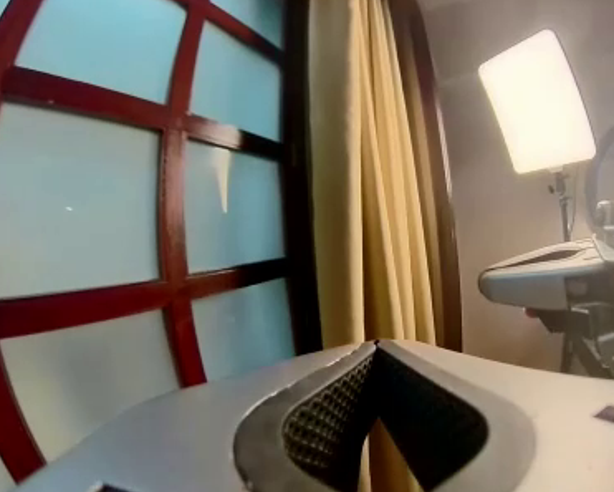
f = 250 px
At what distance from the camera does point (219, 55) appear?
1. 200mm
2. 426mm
2
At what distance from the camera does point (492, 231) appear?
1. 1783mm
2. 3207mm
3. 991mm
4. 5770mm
3
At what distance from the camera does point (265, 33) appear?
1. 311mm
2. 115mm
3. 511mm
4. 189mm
3
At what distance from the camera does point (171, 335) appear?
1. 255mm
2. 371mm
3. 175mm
2
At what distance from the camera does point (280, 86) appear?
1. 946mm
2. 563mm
2
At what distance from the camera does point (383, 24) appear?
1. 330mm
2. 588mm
2
